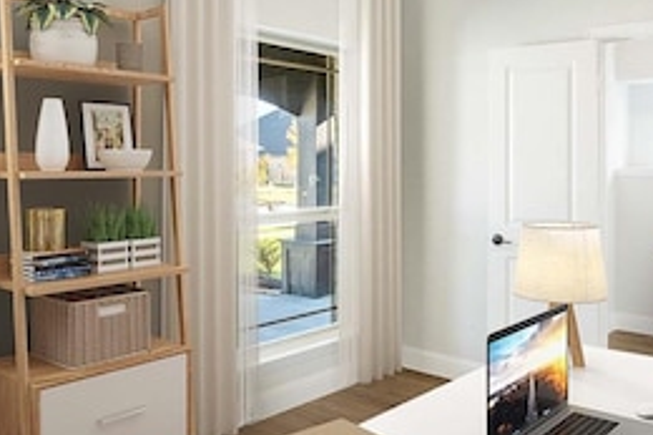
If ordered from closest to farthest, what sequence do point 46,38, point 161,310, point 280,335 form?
point 46,38 < point 161,310 < point 280,335

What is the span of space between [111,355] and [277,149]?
1565mm

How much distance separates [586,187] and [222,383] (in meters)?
2.15

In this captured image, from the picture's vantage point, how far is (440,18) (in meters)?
4.24

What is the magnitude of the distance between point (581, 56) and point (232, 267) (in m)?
2.17

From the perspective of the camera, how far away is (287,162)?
3.82m

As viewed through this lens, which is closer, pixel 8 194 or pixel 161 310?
pixel 8 194

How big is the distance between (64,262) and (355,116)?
6.73 feet

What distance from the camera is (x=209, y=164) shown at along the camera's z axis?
125 inches

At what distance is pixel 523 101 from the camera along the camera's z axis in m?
3.94

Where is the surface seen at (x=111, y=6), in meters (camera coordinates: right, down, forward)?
(-0.88, -0.88, 2.88)

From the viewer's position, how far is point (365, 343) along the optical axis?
4137 mm

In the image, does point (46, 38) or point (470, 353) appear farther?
point (470, 353)

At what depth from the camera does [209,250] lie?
126 inches

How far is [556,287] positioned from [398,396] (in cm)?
230

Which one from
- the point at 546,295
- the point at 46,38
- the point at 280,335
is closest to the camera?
the point at 546,295

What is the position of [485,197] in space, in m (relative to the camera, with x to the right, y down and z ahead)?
(0.96, -0.13, 4.14)

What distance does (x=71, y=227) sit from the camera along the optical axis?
2.82 meters

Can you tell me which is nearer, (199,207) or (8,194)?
(8,194)

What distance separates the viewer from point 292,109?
3.84 m

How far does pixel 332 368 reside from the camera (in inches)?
158

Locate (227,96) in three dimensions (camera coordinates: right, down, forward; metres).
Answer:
(-0.45, -0.56, 3.21)

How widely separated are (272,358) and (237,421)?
1.37ft
